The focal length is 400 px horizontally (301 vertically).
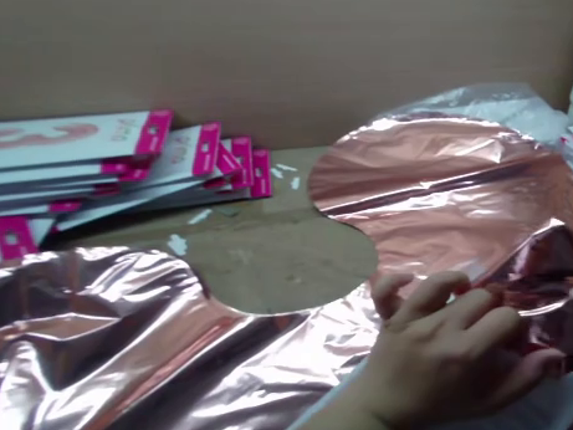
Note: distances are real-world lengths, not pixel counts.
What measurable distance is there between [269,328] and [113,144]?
301 mm

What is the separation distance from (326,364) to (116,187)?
32.5 cm

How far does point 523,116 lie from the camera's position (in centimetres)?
48.6

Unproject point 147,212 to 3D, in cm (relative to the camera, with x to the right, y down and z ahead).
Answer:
(-13.9, -0.4, 56.3)

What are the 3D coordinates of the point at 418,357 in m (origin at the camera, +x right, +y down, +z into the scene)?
(0.064, 0.100, 0.202)

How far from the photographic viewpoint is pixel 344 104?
1.999ft

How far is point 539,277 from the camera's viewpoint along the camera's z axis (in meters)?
0.261

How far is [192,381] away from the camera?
13.61 inches

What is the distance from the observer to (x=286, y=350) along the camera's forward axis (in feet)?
1.130

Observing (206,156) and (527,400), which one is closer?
(527,400)

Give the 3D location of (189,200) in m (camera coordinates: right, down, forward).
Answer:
(-0.094, -0.022, 0.533)

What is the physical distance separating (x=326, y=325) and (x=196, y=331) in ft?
0.323

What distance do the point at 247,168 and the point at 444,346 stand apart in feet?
1.353

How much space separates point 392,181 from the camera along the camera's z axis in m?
0.496

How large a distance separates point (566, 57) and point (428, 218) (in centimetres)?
40.7

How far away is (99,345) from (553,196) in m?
0.466

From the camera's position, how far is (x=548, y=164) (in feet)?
1.467

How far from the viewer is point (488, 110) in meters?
0.513

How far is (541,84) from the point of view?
53.1cm
